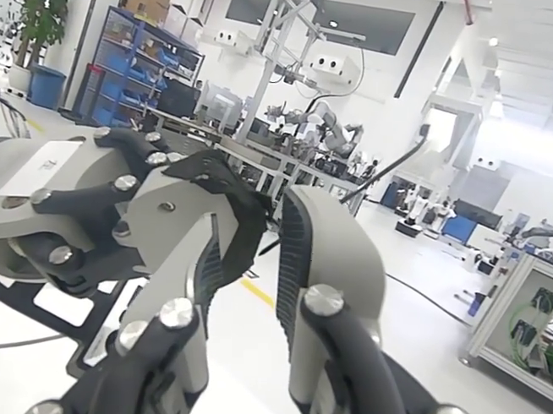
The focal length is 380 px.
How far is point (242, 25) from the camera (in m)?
6.383
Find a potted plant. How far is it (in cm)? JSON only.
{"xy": [42, 27], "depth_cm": 484.0}
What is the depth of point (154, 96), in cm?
474.5
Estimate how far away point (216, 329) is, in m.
1.991
